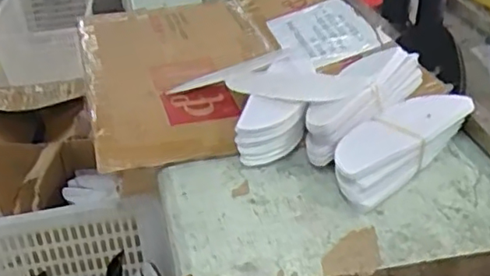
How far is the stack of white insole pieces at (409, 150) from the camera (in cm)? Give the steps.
Opposite edges: (344, 196), (465, 95)
Actual size ≈ 19.3 cm
Size in the image = √((465 - 344)² + (196 - 95)²) = 158 px
Focal length ≈ 610 px
Distance = focal length × actual size / size in the image = 610 × 19.3 / 158 = 74.5 cm
